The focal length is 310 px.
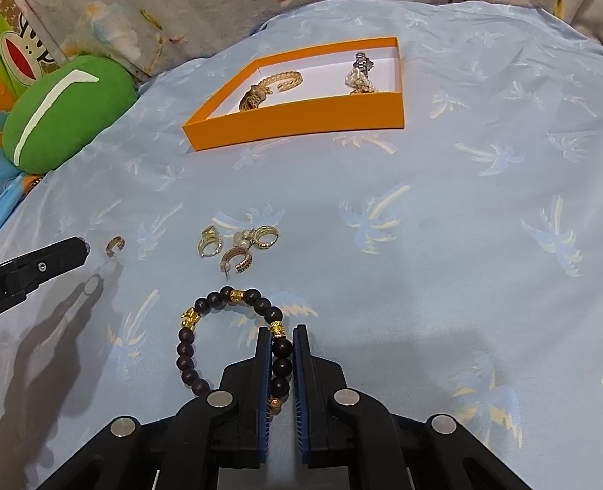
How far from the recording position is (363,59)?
1.064 feet

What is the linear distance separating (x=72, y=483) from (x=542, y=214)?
220 mm

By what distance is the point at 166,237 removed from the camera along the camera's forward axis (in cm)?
21.2

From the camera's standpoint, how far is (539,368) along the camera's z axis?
3.64 inches

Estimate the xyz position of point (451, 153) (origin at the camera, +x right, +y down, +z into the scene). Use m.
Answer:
(0.104, -0.063, 0.193)

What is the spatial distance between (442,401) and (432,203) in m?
0.108

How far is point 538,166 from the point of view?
164 mm

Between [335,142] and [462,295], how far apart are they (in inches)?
6.21

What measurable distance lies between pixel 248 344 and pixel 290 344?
1.01 inches

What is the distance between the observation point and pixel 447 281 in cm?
13.3

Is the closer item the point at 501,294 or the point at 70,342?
the point at 501,294

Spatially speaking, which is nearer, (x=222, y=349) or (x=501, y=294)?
(x=501, y=294)

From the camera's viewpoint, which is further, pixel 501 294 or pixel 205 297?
pixel 205 297

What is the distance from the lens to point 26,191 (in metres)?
0.498

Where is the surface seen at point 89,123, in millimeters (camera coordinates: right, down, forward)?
(-449, -269, 526)

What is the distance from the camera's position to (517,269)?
12.4 centimetres

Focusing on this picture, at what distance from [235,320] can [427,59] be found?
374mm

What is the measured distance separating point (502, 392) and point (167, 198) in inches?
10.55

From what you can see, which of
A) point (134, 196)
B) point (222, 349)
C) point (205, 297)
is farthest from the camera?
point (134, 196)

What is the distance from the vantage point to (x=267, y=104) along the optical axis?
13.19 inches

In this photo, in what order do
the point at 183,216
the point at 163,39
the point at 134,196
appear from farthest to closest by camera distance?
1. the point at 163,39
2. the point at 134,196
3. the point at 183,216

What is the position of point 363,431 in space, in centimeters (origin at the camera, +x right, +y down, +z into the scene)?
(1.5, 4.1, 6.0)

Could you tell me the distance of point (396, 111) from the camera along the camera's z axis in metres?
0.219
